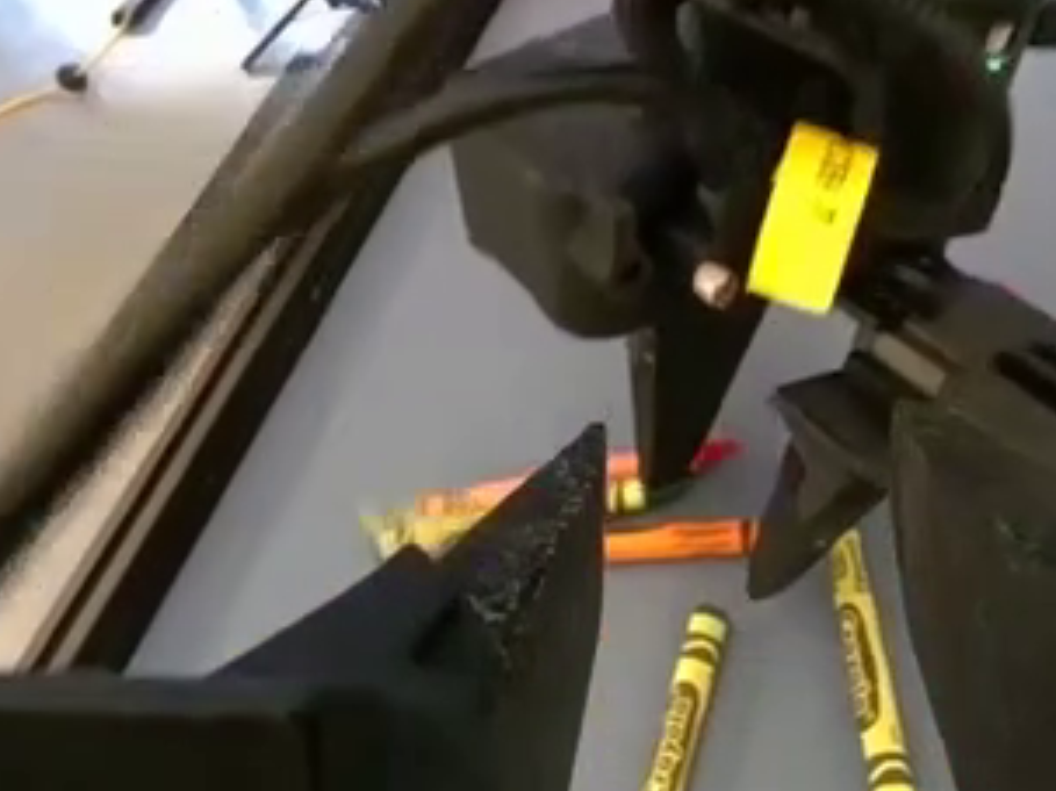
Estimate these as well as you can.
How long is the yellow tag at column 824, row 179 in reality? No need to be exact. Tell me briefly. Answer: That's around 28 millimetres.
40 millimetres of clearance, enough for the yellow tag at column 824, row 179? Answer: Yep
i need the depth for the yellow crayon at column 674, row 775
No need to be exact. Tell me briefly. Answer: Roughly 247 millimetres.
Which is farther away in this picture, the yellow-green crayon at column 893, row 789 or the yellow tag at column 824, row 179? Tell me briefly. Answer: The farther one is the yellow-green crayon.
